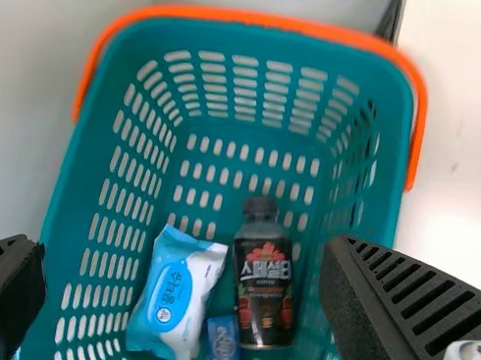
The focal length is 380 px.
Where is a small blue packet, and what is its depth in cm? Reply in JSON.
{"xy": [225, 352], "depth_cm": 44.0}
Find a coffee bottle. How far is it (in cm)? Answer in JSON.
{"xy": [264, 296], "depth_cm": 40.2}
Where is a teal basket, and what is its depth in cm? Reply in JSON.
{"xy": [229, 41], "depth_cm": 35.5}
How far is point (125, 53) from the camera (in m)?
0.338
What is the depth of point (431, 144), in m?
0.340
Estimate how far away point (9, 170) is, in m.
0.367
